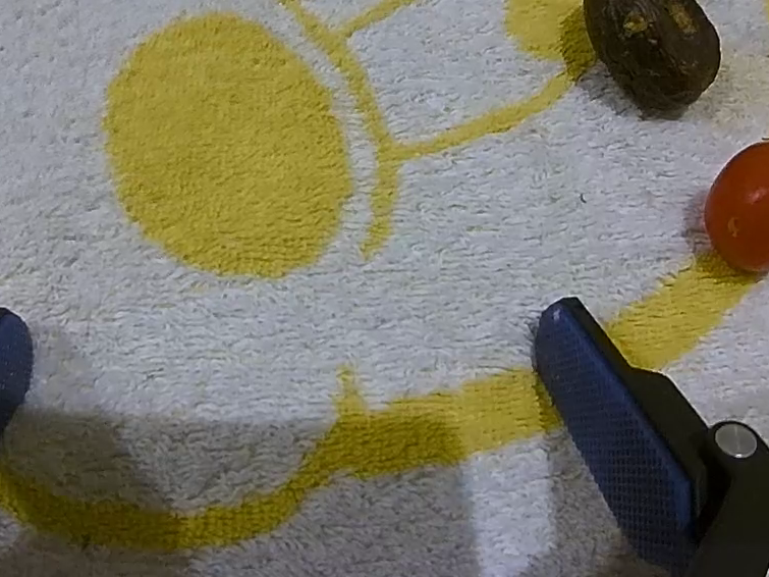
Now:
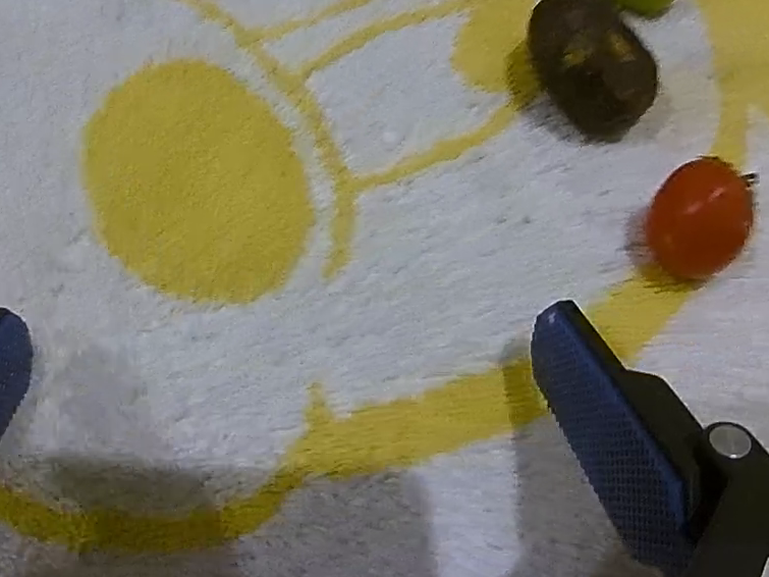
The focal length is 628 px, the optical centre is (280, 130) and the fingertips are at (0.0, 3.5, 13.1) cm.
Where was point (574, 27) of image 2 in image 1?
out of view
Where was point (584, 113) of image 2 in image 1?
[642, 87]
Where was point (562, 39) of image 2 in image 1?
[623, 4]
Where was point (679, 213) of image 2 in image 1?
[742, 199]
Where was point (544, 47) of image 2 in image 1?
[602, 14]
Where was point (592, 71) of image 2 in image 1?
[654, 41]
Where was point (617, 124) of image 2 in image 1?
[677, 100]
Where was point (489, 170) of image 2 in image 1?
[541, 144]
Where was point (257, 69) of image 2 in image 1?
[295, 26]
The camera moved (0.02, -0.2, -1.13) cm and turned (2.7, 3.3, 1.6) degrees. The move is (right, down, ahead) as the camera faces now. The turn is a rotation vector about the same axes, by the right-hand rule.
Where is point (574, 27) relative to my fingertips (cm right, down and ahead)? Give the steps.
In image 1: out of view, so can't triangulate
Depth ≈ 14.4 cm
Right of the camera ≈ 7.4 cm
Down from the camera ≈ -2.6 cm
From the fingertips = (right, down, depth) - fingertips = (7.4, -2.6, 14.4) - (0.0, 3.5, 13.1) = (7.4, -6.1, 1.3) cm
Between the fingers? no
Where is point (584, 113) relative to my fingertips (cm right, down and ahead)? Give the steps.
In image 1: (642, 87)
Lens distortion: too large to triangulate
Depth ≈ 14.5 cm
Right of the camera ≈ 7.7 cm
Down from the camera ≈ -0.4 cm
From the fingertips = (right, down, depth) - fingertips = (7.7, -0.4, 14.5) - (0.0, 3.5, 13.1) = (7.7, -3.9, 1.4) cm
Between the fingers? no
